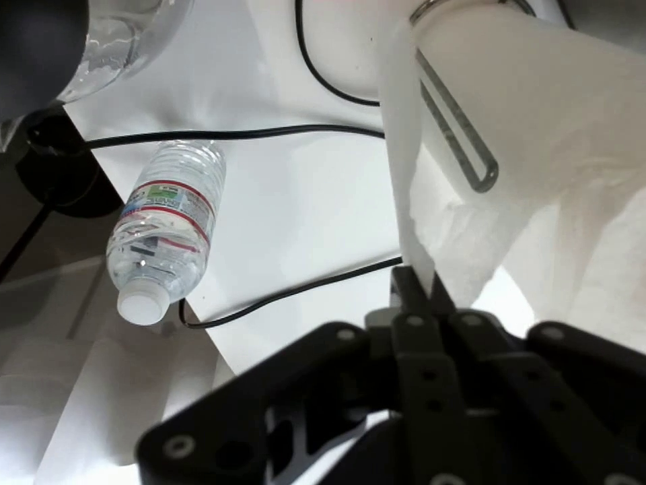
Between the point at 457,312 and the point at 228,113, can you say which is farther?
the point at 228,113

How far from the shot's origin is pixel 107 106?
0.422 meters

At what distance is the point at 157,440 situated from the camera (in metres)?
0.086

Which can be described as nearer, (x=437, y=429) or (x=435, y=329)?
(x=437, y=429)

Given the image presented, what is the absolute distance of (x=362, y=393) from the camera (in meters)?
0.123

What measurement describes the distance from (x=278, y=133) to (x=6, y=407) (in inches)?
28.32

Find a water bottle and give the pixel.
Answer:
[169, 228]

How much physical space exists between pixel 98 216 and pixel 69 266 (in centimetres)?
23.6

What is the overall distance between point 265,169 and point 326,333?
0.362 m

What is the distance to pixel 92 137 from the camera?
0.439 m

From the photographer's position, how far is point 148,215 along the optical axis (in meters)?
0.323

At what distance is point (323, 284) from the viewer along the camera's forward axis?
1.837 ft

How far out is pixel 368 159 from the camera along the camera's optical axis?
1.527 ft

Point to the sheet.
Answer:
[400, 135]

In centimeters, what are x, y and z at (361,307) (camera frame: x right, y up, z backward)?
(4.5, -7.7, -58.6)

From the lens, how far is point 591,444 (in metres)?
0.076

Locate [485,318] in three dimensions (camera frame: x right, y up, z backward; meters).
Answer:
(0.042, -0.020, -0.129)

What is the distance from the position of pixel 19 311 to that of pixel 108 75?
134.4cm

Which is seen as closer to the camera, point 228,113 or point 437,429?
point 437,429
